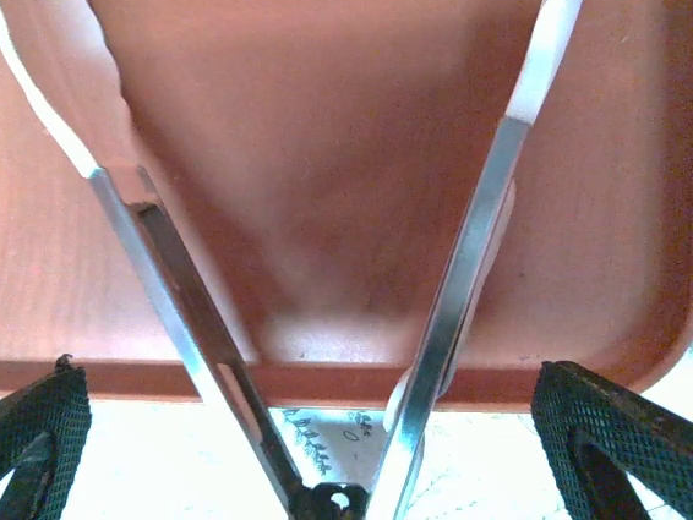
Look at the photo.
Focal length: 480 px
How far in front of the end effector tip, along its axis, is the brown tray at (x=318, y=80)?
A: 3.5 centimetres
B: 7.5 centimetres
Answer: B
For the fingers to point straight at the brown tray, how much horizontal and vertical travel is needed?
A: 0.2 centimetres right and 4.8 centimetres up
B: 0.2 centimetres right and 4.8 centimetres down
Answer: A
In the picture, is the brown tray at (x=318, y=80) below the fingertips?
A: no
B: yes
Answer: A
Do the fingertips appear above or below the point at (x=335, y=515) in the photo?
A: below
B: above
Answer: B
